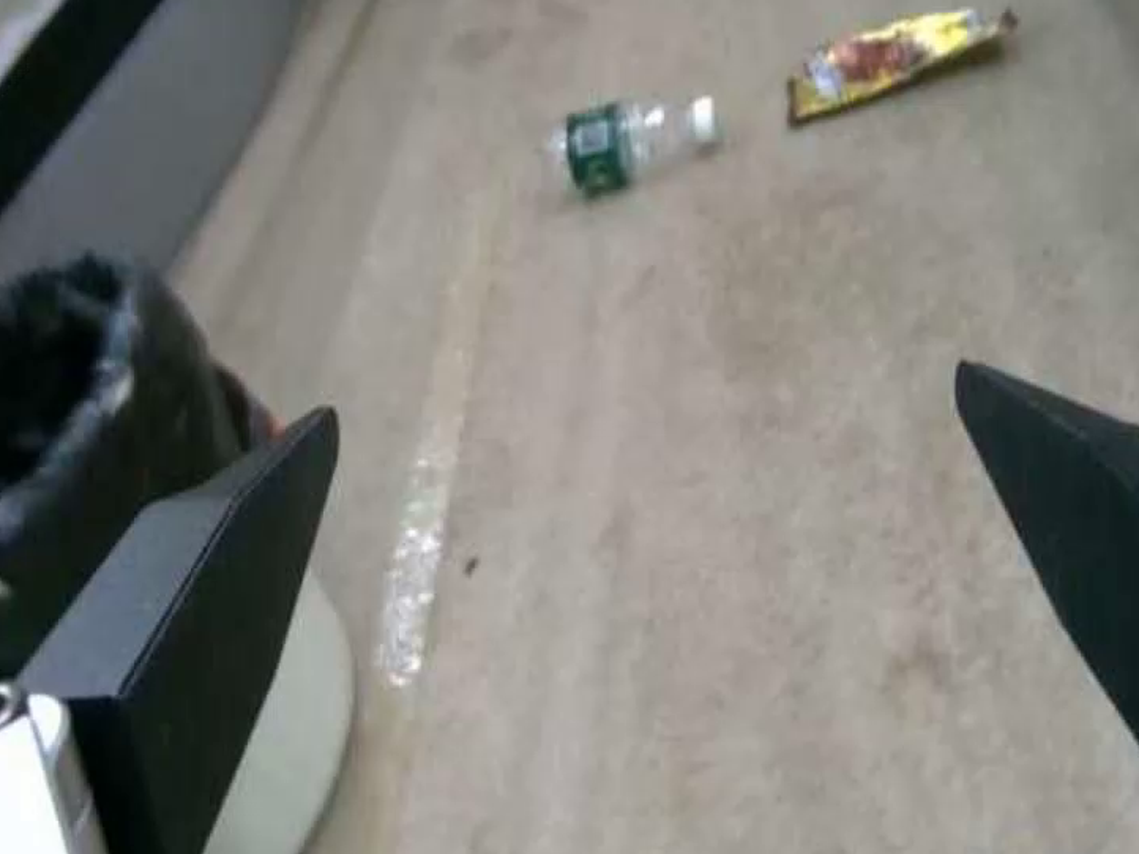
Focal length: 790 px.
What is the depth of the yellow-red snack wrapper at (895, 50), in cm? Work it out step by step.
Physical size ≈ 5.8 cm
Edges: (886, 26), (908, 82)
Apparent size = √((908 - 886)² + (82 - 26)²) = 60 px
Depth = focal length × physical size / apparent size = 790 × 5.8 / 60 = 76.4 cm
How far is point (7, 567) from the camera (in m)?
0.323
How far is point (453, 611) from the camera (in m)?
0.573
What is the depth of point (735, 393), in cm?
59.6
